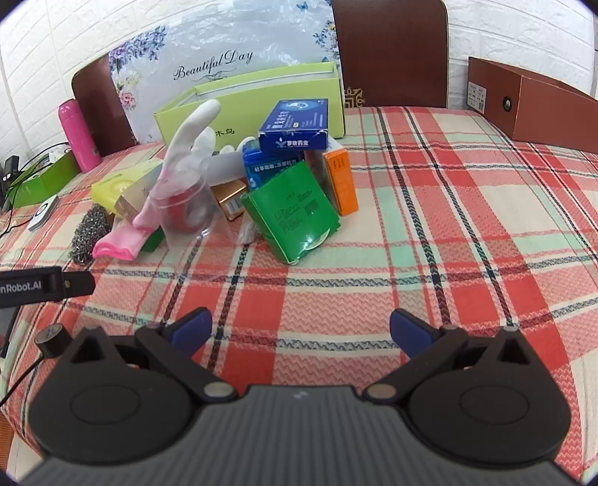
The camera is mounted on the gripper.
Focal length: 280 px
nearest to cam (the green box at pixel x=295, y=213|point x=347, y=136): the green box at pixel x=295, y=213
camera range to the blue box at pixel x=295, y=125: 8.5 inches
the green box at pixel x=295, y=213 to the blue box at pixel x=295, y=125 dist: 2.9 inches
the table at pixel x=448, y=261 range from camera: 7.8 inches
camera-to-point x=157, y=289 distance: 8.6 inches
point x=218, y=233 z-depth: 10.3 inches
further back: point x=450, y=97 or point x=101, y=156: point x=101, y=156
